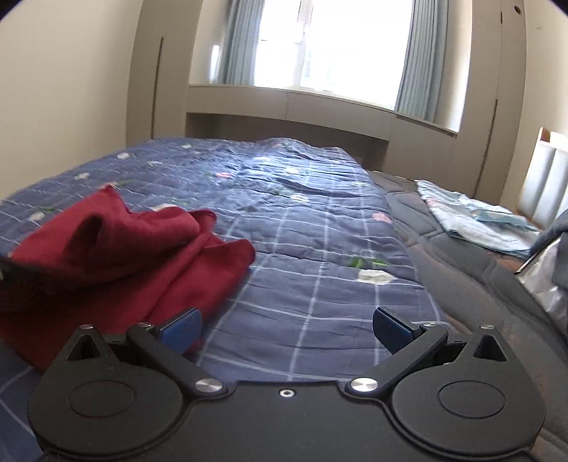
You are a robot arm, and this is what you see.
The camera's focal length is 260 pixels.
* **closest between the red garment at (x=117, y=249) and the bedspread at (x=302, y=249):** the red garment
* **closest between the surface at (x=429, y=119) and the surface at (x=307, y=182):** the surface at (x=307, y=182)
* **closest between the surface at (x=482, y=237) and the surface at (x=396, y=448):** the surface at (x=396, y=448)
* **closest between the surface at (x=266, y=65) and the surface at (x=499, y=137):** the surface at (x=499, y=137)
